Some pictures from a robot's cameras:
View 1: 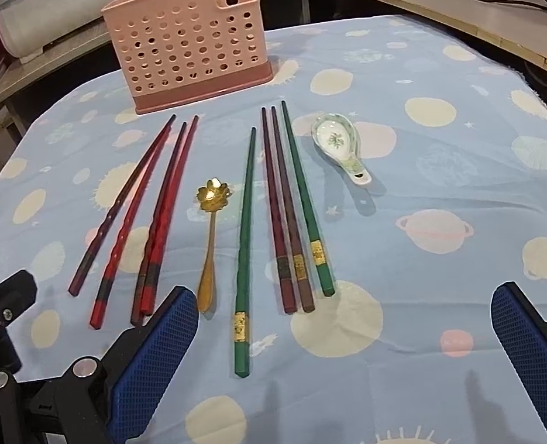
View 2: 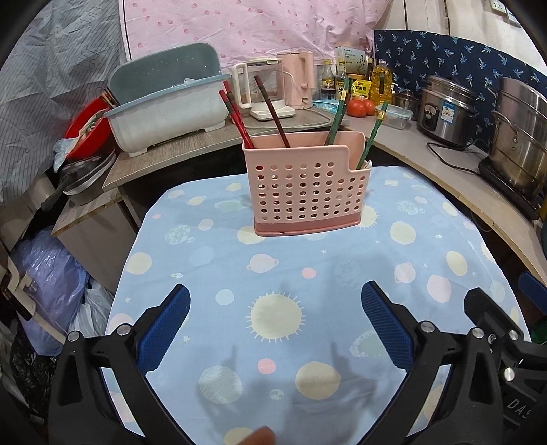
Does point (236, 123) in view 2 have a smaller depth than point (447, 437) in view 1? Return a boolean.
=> false
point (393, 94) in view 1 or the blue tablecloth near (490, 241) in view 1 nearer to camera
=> blue tablecloth near (490, 241) in view 1
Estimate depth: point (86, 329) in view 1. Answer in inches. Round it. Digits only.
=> 9
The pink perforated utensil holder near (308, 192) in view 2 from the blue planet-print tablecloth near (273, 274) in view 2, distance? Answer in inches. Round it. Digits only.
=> 5
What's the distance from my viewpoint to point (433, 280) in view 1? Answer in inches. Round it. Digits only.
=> 8
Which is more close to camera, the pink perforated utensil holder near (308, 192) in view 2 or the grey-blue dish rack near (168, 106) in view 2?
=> pink perforated utensil holder
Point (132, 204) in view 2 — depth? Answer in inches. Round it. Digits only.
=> 22
